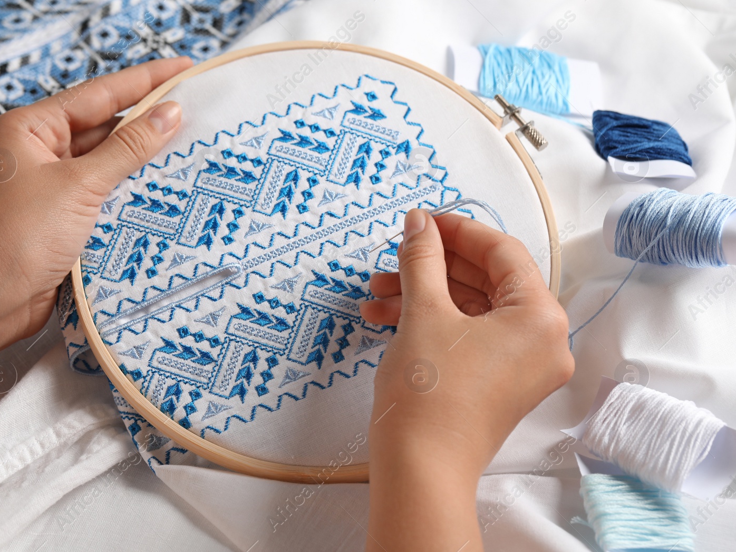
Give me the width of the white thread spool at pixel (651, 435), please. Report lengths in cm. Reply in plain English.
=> The white thread spool at pixel (651, 435): about 4.8 centimeters.
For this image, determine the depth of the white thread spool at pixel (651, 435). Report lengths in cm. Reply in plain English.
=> It's 29.5 centimeters away.
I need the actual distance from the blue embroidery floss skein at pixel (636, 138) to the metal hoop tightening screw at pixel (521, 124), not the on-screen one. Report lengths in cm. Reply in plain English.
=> Around 7.5 centimeters, point to point.
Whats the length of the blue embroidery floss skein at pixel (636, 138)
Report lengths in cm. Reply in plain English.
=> I make the blue embroidery floss skein at pixel (636, 138) about 4.8 centimeters.
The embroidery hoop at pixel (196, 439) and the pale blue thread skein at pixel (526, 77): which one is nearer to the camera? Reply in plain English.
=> The embroidery hoop is nearer.
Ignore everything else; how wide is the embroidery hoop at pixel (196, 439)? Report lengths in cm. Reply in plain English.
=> Something like 18.1 centimeters.
